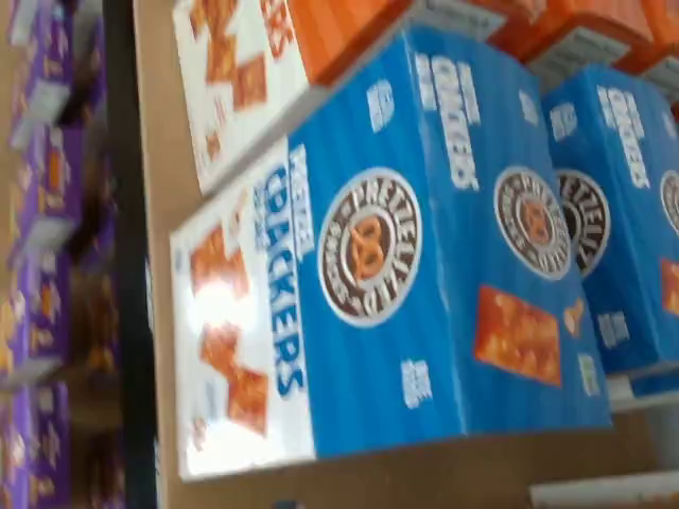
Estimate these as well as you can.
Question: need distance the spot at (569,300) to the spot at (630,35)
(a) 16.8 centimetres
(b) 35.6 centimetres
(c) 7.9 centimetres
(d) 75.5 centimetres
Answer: a

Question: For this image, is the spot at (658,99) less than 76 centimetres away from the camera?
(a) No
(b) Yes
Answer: b

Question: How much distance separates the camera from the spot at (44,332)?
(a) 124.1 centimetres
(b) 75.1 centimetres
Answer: b

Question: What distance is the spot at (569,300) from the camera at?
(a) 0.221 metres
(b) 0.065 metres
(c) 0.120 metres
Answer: a

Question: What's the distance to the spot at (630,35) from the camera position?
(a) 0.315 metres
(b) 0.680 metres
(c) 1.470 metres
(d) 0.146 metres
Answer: a

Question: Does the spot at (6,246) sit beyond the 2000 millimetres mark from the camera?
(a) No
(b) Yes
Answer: a

